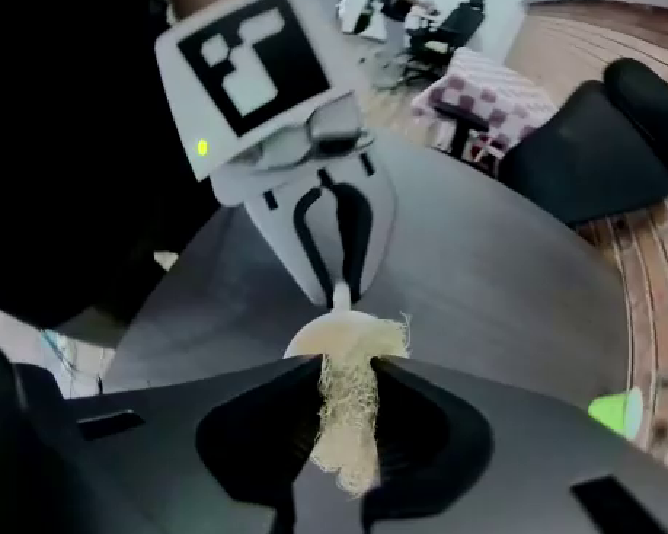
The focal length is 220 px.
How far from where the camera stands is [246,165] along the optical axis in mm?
113

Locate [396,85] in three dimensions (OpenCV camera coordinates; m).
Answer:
(0.744, -2.200, 2.101)

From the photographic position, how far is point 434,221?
312 millimetres

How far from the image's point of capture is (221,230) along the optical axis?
0.28 metres

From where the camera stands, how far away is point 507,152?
28.92 inches

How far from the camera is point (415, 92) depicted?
2.07 metres

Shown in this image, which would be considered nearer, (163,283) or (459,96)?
(163,283)

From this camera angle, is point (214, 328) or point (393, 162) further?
point (393, 162)

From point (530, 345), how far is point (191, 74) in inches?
17.18

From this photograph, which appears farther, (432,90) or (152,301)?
(432,90)

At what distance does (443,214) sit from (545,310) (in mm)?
235

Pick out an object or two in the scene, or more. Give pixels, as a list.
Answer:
- black chair [591, 146]

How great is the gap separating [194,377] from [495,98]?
120.4 cm

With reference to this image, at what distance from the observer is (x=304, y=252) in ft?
0.49

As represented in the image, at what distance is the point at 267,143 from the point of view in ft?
0.35

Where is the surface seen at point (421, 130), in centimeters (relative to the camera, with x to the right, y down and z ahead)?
(82.4, -129.2, 176.5)

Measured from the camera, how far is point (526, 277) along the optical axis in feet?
0.95

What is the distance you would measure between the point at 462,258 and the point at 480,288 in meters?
0.05
